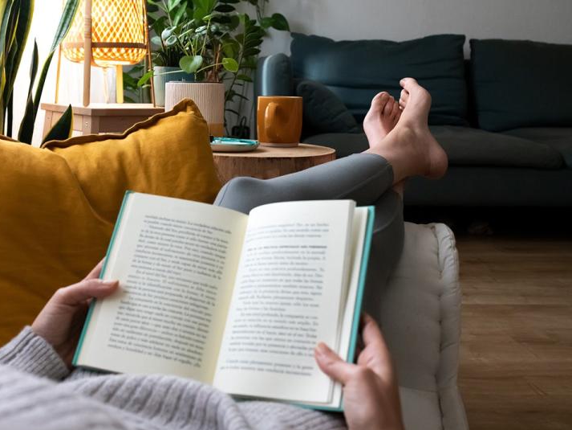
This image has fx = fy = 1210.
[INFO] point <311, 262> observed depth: 49.1 inches.
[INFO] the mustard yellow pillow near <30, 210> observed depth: 58.4 inches.
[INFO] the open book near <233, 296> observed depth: 50.7 inches.
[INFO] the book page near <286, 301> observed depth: 48.7 inches.
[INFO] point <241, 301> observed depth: 49.9 inches.
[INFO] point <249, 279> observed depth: 50.2 inches.
